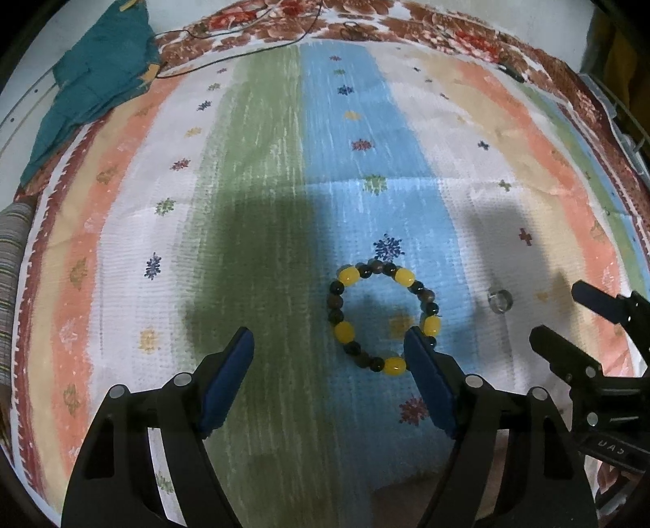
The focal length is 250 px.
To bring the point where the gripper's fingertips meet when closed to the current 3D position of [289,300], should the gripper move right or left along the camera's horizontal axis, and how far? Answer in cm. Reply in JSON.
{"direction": "left", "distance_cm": 2.6}

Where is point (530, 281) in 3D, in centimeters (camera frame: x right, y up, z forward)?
(17.7, -1.2, 16.7)

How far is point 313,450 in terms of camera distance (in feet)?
0.406

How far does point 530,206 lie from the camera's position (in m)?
0.194

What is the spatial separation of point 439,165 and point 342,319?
171 mm

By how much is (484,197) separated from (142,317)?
31.1 cm

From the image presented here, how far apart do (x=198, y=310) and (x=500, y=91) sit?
588 millimetres

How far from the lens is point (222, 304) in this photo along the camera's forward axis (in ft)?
0.520

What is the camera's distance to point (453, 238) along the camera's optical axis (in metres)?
0.181

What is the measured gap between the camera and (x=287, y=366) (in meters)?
0.145

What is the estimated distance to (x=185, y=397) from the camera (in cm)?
6.3

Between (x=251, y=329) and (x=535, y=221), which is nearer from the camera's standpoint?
(x=251, y=329)

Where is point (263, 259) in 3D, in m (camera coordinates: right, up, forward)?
(-0.047, 0.006, 0.173)

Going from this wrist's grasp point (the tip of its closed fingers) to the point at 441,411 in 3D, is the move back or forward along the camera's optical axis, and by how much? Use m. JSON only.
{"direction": "back", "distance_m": 0.061}

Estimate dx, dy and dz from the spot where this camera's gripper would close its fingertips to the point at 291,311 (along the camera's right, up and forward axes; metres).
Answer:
(-0.025, 0.007, 0.029)

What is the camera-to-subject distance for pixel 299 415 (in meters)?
0.133

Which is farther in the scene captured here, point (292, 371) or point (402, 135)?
point (402, 135)

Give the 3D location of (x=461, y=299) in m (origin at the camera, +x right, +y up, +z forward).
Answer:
(0.097, -0.023, 0.164)

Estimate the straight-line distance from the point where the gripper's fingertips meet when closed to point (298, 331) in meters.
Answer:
0.031

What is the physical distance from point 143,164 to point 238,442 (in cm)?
29.3

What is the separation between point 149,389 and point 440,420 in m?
0.184

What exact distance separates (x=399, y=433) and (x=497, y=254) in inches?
6.25

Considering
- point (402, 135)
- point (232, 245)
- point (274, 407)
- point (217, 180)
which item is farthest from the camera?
point (402, 135)

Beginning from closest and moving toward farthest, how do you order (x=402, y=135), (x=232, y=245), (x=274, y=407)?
(x=274, y=407) < (x=232, y=245) < (x=402, y=135)

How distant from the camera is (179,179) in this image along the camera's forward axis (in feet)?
0.658

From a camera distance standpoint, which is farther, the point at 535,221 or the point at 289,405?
the point at 535,221

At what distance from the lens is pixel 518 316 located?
0.516ft
